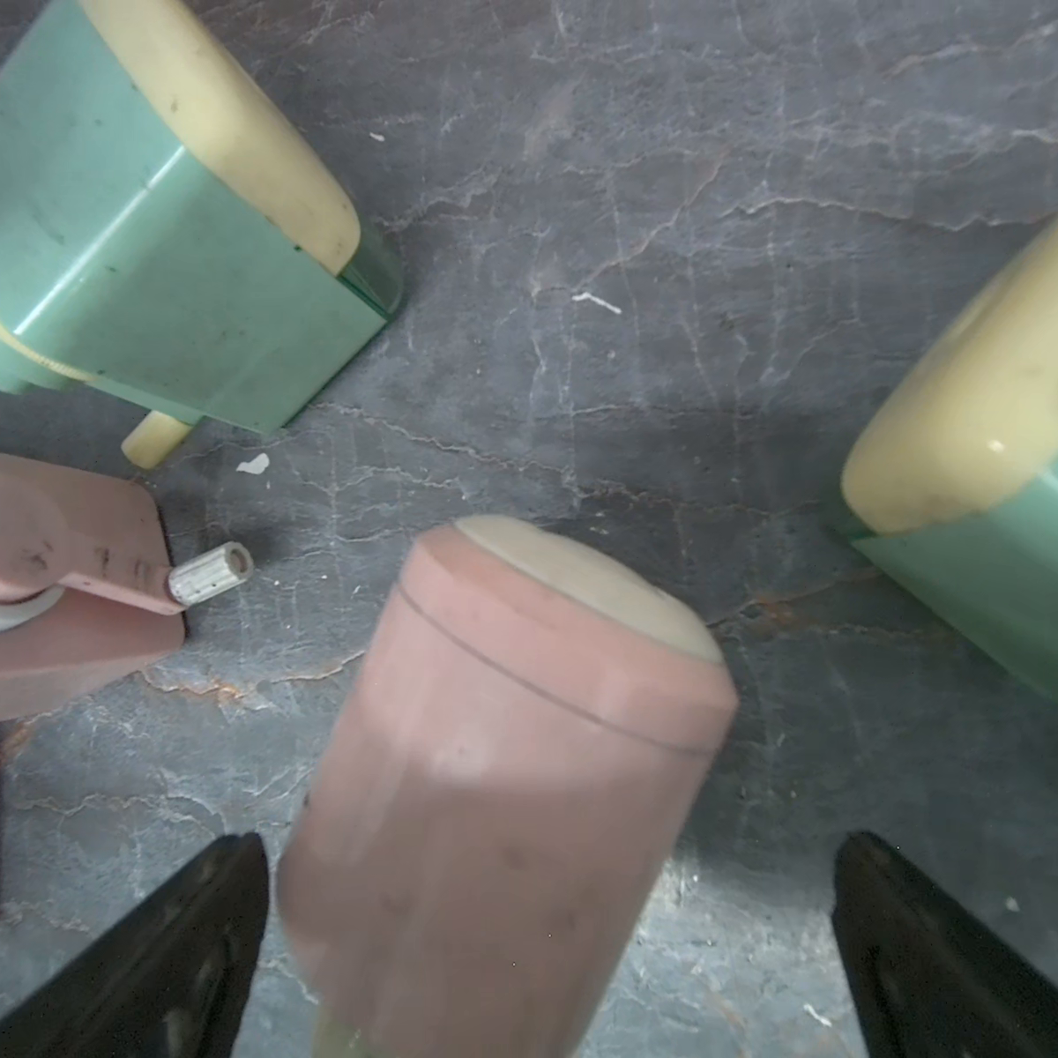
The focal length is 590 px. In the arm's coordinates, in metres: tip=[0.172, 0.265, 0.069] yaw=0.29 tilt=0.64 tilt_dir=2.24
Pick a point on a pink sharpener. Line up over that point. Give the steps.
Pink sharpener: at (505, 760)
Spot straight below the gripper: (550, 864)
Offset right in the image ≈ 0.001 m
Offset up in the image ≈ 0.020 m
Image right, in the arm's axes = (cos(yaw), sin(yaw)) = (cos(0.29), sin(0.29)) = (0.958, 0.286)
Image up, in the arm's axes = (-sin(yaw), cos(yaw)) = (-0.286, 0.958)
Move = offset right * image right + offset up * image up = 0.001 * (0.958, 0.286) + 0.020 * (-0.286, 0.958) = (-0.005, 0.019) m
Target = tip + move = (0.172, 0.265) + (-0.005, 0.019) = (0.167, 0.284) m
Distance to move = sqrt((-0.005)^2 + 0.019^2) = 0.01965 m
Lined up before moving (within 0.02 m)? 0.01965 < 0.02, so yes
